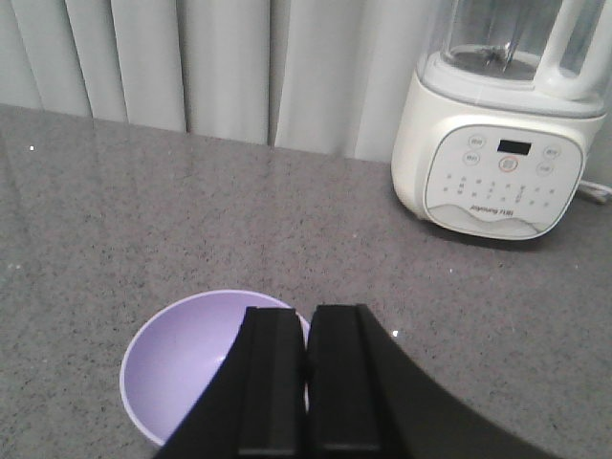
| sensor-to-pixel (546, 369) distance (cm) | 41.6 |
| more remote of pixel (279, 420) and pixel (275, 64) | pixel (275, 64) |
| pixel (538, 342) z distance from camera (cm) | 44.0 |
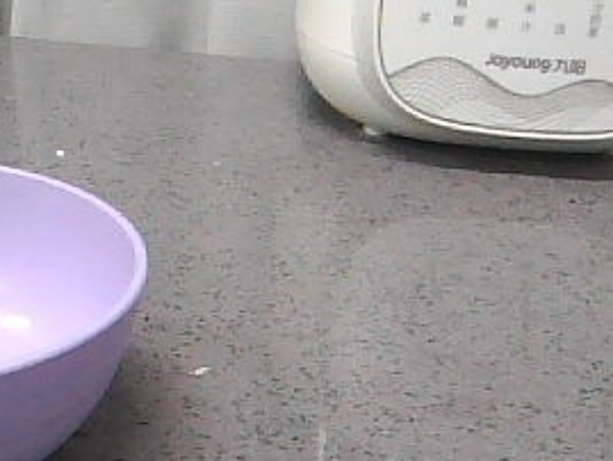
| sensor-to-pixel (103, 334) distance (cm) | 25.6 |
| more remote of pixel (131, 316) and pixel (244, 437) | pixel (244, 437) |
| pixel (481, 46) z distance from camera (cm) | 52.7 |
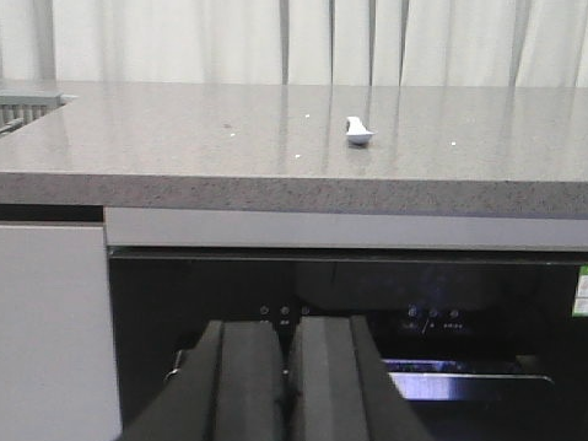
| sensor-to-pixel (156, 331) distance (cm) | 74.5 |
| more remote of pixel (65, 12) and pixel (554, 372) | pixel (65, 12) |
| pixel (357, 203) z distance from camera (cm) | 69.2 |
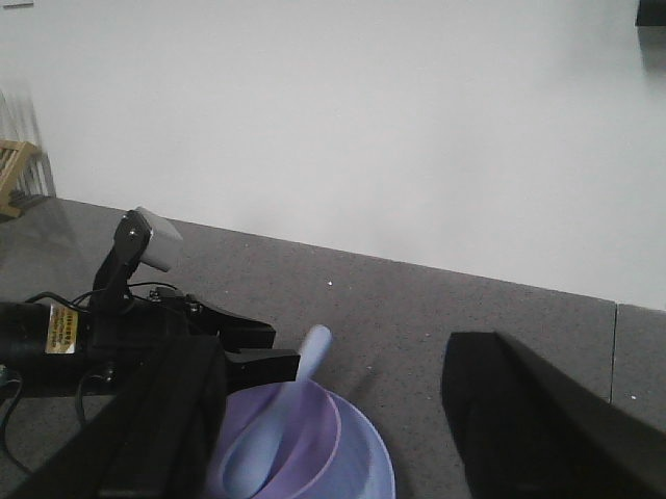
| sensor-to-pixel (261, 422) distance (cm) | 42.0 |
| more remote of pixel (337, 182) and pixel (536, 332) | pixel (337, 182) |
| pixel (109, 182) z distance from camera (cm) | 94.4 |
